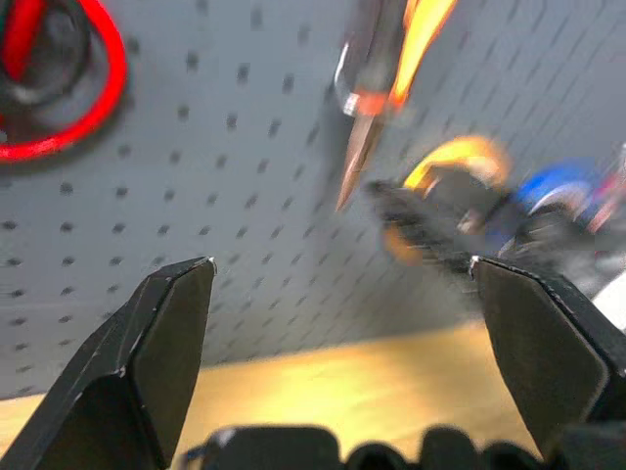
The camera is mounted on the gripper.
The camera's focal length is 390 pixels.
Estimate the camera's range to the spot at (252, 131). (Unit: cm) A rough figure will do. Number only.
20
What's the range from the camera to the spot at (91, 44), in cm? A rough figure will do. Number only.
14
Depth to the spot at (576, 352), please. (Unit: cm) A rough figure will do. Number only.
7
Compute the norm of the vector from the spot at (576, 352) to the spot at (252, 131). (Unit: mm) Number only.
169
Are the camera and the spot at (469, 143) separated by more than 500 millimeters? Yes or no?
No.
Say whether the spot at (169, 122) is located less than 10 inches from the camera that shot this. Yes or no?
Yes.
